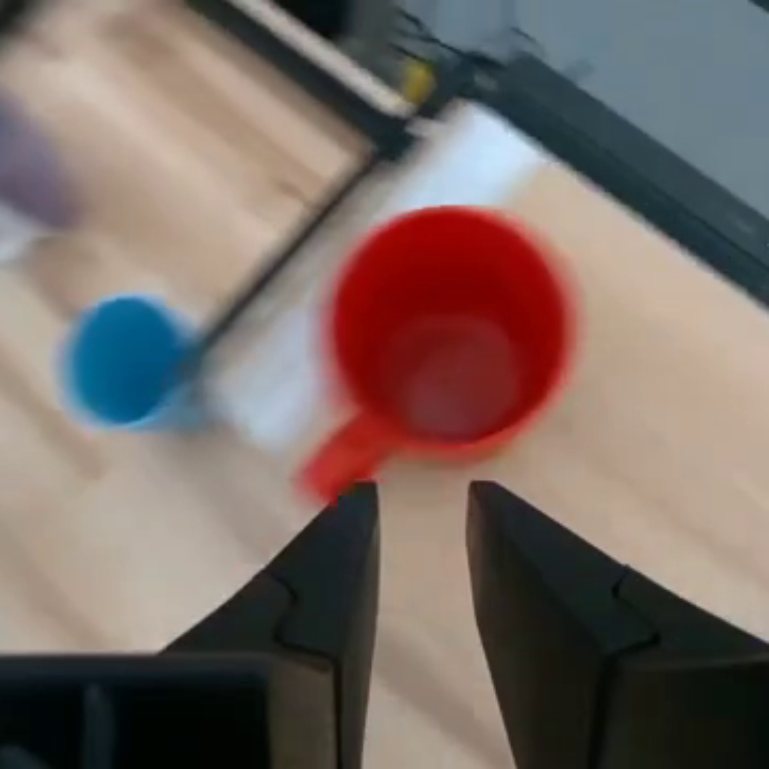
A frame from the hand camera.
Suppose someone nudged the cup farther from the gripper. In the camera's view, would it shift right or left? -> left
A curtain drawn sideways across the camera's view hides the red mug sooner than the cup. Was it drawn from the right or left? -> right
